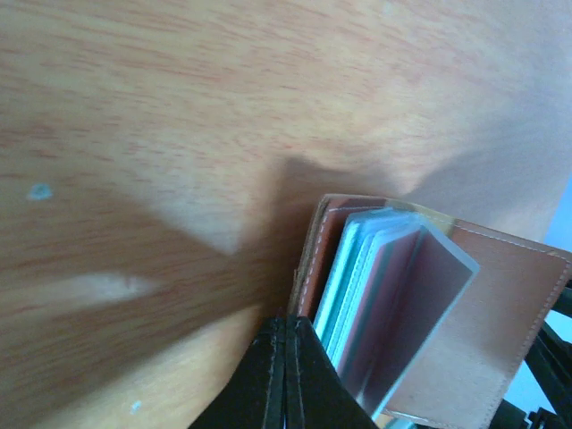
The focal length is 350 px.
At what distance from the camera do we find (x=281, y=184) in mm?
98

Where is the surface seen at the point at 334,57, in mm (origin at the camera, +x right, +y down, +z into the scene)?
(14, -42, 96)

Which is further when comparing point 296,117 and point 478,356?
point 478,356

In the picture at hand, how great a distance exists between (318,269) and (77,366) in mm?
66

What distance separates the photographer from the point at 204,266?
0.089 metres

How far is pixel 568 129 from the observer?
0.369m

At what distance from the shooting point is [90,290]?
70 mm

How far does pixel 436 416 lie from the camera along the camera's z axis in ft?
0.530

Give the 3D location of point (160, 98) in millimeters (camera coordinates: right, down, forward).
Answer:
(-24, -22, 67)

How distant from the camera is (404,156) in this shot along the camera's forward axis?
141 mm

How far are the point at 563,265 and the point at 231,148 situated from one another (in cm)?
14.6

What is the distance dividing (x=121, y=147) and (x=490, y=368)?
0.567ft

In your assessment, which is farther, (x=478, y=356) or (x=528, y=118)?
(x=528, y=118)

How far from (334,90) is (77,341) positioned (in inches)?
3.51

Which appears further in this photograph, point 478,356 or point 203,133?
point 478,356

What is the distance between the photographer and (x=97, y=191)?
2.56 inches

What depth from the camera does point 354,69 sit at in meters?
0.103

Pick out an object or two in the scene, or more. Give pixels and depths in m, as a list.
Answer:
- brown cover (308, 259): 0.105 m
